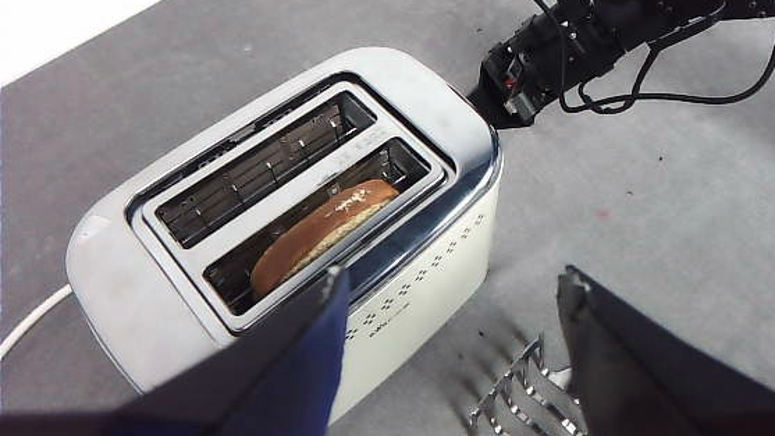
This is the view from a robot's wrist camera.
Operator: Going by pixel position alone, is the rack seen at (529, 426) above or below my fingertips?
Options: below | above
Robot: below
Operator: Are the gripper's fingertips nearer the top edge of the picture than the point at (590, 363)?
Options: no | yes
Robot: yes
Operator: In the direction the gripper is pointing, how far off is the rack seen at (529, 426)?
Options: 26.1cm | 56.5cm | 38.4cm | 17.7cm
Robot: 26.1cm
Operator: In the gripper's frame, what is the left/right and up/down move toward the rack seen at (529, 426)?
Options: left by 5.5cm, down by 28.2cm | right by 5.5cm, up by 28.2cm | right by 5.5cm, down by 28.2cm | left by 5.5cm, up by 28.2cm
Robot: right by 5.5cm, down by 28.2cm
